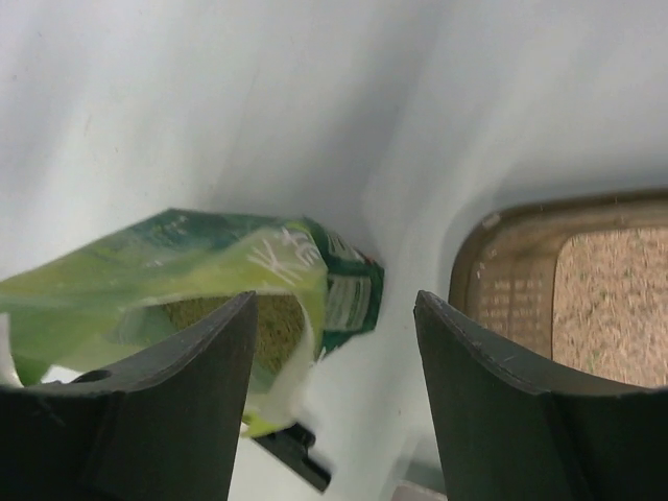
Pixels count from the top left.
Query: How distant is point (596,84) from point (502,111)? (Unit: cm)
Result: 7.6
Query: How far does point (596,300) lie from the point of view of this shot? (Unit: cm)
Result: 33.2
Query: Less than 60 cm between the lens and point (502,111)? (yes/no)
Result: Yes.
